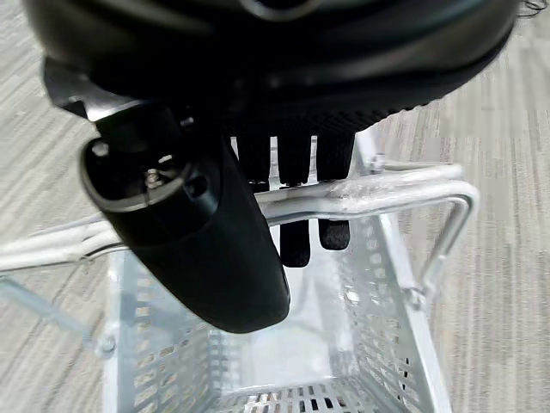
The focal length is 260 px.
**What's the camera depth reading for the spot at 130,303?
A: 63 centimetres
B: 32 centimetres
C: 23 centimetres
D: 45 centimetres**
C

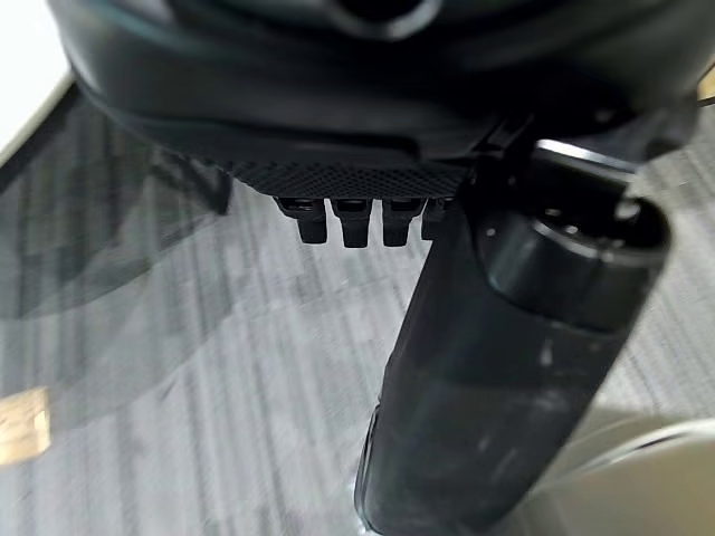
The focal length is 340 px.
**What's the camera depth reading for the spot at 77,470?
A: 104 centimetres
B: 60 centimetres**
B

